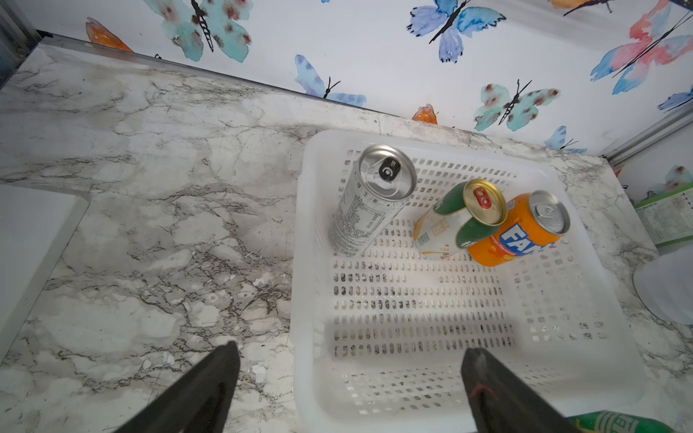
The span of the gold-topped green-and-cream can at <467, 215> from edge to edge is 2.3 in.
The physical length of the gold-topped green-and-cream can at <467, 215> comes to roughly 4.6 in.
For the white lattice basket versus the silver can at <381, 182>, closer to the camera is the silver can.
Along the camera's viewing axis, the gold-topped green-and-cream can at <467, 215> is 10.0 in out.
